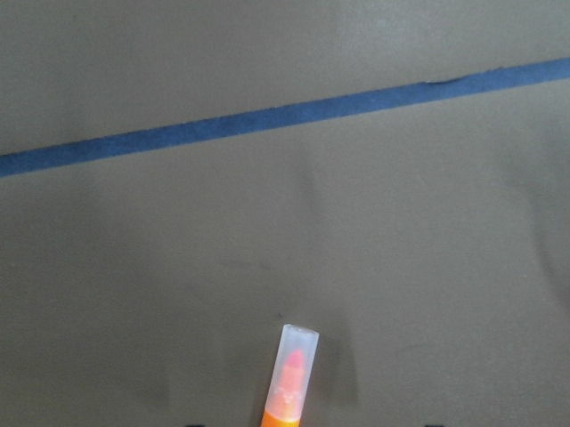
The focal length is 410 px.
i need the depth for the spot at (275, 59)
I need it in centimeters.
It's 19.5 cm away.
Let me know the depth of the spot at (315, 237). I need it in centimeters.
The spot at (315, 237) sits about 18.7 cm away.
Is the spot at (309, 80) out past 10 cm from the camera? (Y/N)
Y
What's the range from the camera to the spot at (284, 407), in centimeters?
Estimated at 16.9 cm.
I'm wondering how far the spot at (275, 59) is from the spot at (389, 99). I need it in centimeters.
Somewhere around 5.7 cm.
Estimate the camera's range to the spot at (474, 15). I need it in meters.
0.200 m.
